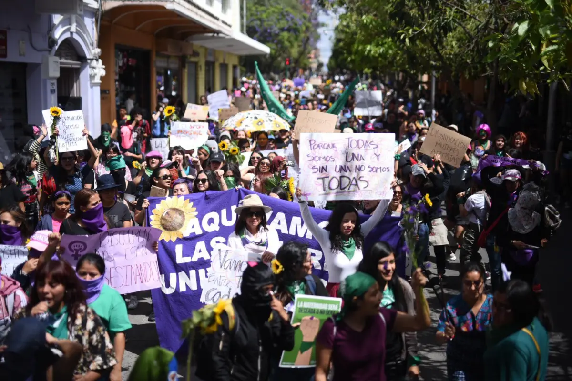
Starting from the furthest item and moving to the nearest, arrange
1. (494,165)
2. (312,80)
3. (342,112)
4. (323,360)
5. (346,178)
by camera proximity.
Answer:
1. (312,80)
2. (342,112)
3. (494,165)
4. (346,178)
5. (323,360)

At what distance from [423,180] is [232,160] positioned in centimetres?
310

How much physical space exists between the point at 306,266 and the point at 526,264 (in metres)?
3.18

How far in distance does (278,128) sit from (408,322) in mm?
9311

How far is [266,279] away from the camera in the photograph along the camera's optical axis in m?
4.09

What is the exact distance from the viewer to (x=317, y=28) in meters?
77.8

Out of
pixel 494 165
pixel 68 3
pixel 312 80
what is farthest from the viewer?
pixel 312 80

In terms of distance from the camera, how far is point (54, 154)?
9.73 meters

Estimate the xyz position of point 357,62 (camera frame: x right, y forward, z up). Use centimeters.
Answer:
(276, 2914, 493)

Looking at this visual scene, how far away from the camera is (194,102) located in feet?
109

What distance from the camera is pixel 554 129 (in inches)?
564

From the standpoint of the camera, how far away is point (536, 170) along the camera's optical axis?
8289mm

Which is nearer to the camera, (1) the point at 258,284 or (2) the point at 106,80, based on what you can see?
(1) the point at 258,284

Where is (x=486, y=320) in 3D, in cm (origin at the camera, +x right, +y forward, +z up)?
(122, 462, -79)

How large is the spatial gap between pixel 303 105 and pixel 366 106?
408 centimetres

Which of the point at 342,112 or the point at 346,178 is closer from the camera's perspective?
the point at 346,178

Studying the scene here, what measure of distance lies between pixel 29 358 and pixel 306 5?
75372mm

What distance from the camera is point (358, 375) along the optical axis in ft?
13.3

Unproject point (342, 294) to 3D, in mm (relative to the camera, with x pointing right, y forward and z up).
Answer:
(312, 4191, -575)

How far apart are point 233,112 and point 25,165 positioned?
9221 mm

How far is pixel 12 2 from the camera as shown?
13953mm

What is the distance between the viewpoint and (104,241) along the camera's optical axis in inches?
255

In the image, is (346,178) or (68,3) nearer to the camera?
(346,178)
